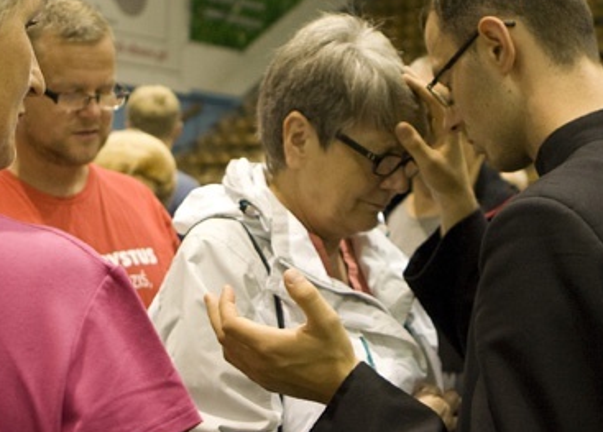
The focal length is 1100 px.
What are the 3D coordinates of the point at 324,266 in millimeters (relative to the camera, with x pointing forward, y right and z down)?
(1894, 39, 88)

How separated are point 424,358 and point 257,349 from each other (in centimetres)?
66

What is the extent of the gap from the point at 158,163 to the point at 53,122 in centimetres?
94

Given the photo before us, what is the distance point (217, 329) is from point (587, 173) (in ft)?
1.65

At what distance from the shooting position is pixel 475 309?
1366 mm

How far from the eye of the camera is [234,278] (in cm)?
167

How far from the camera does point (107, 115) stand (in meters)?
2.55

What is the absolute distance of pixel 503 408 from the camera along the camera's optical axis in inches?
50.4

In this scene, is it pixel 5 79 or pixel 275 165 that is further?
pixel 275 165

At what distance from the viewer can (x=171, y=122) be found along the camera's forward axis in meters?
4.32

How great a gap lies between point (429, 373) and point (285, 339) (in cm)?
67

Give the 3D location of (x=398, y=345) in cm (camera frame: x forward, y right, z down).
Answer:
(188, 16, 22)

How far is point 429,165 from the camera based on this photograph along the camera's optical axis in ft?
6.30

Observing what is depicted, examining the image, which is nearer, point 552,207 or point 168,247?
point 552,207

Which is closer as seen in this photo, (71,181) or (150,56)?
(71,181)

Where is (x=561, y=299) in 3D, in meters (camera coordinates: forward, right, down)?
(1.28, 0.30, 0.10)

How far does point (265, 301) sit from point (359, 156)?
1.05 ft

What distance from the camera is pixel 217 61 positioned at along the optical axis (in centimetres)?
1210

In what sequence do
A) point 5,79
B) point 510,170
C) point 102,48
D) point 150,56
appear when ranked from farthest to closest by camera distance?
point 150,56
point 102,48
point 510,170
point 5,79

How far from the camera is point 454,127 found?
1915mm

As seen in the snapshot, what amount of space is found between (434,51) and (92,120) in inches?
41.4

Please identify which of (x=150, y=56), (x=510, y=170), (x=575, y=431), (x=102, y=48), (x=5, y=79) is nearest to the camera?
(x=5, y=79)

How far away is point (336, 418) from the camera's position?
4.57 ft
